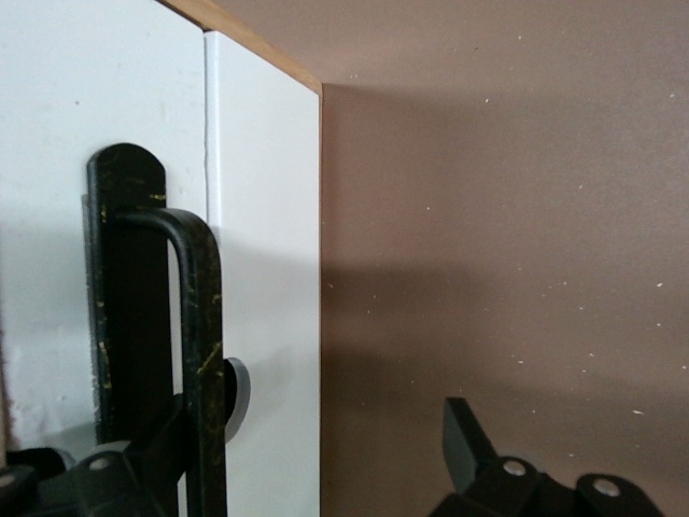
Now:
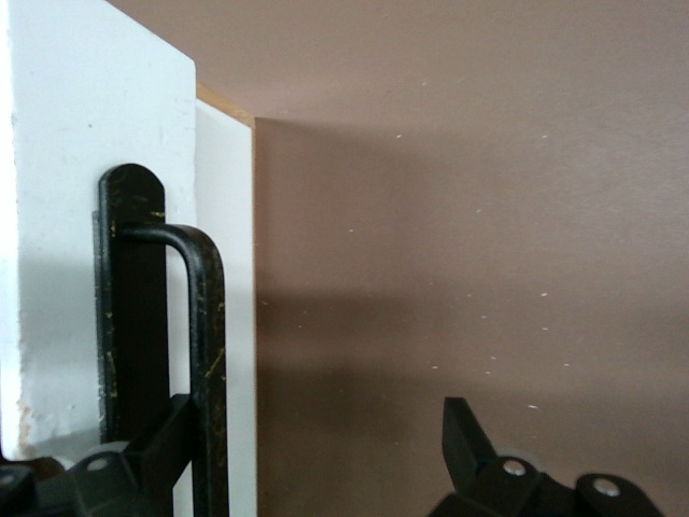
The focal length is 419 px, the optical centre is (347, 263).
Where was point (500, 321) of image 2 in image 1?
[601, 315]
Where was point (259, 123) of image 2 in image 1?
[328, 89]
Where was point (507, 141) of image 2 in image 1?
[622, 103]
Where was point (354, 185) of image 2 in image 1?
[433, 158]
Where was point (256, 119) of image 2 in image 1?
[324, 84]
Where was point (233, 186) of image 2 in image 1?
[300, 160]
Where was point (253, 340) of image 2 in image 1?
[318, 325]
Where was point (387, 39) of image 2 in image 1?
out of view
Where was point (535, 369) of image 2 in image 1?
[643, 372]
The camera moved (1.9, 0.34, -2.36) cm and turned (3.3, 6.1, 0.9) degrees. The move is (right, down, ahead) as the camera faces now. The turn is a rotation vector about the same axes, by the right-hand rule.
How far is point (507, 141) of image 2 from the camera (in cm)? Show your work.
Match in image 1: (622, 103)
Lens distortion: small
Corrected for the turn = (622, 103) rotated by (-3.3, -6.1, -0.9) degrees = (556, 135)
Parallax in x = 556 - 507 = 49 px
Pixels from centre = 556 - 347 = 209 px
Depth = (focal length * move right - pixels from centre * move ahead) / parallax = (419 * 1.9 - 209 * (-2.36)) / 49 = (796.1 - (-493.24)) / 49 = 1289.34 / 49 = 26.3 cm
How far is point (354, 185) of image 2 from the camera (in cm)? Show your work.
Match in image 1: (433, 158)
Lens distortion: small
Corrected for the turn = (433, 158) rotated by (-3.3, -6.1, -0.9) degrees = (385, 184)
Parallax in x = 385 - 354 = 31 px
Pixels from centre = 385 - 347 = 38 px
Depth = (focal length * move right - pixels from centre * move ahead) / parallax = (419 * 1.9 - 38 * (-2.36)) / 31 = (796.1 - (-89.68)) / 31 = 885.78 / 31 = 28.6 cm
